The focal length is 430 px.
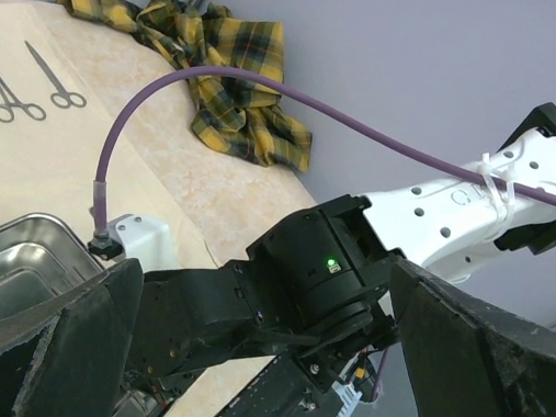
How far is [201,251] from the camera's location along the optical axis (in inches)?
23.89

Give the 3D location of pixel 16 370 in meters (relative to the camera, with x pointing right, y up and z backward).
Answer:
(-0.047, -0.029, -0.075)

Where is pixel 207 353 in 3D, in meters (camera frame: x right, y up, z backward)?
(-0.043, -0.089, -0.259)

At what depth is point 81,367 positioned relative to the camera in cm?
10.0

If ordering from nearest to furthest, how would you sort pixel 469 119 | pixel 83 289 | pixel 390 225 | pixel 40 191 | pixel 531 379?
pixel 531 379 → pixel 83 289 → pixel 390 225 → pixel 40 191 → pixel 469 119

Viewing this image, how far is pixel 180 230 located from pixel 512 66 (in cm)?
62.1

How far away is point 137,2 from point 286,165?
47.8cm

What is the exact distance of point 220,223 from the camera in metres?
0.679

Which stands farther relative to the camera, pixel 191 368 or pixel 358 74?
pixel 358 74

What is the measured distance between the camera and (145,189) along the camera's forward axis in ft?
1.999

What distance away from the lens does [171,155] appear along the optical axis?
0.701 meters

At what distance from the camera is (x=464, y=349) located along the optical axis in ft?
0.308

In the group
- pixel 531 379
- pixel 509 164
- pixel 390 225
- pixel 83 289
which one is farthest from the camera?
pixel 509 164

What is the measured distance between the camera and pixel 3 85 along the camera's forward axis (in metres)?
0.556

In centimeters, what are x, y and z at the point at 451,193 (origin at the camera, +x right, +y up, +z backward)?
(12.4, 1.0, -31.0)

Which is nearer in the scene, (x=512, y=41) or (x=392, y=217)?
(x=392, y=217)

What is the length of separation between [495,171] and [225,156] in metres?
0.551

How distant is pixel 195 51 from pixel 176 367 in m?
0.762

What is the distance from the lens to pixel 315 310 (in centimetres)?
26.5

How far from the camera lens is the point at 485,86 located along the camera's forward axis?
770 mm

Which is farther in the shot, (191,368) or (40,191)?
(40,191)

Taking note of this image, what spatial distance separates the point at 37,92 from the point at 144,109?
0.582ft

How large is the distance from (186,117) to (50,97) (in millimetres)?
251
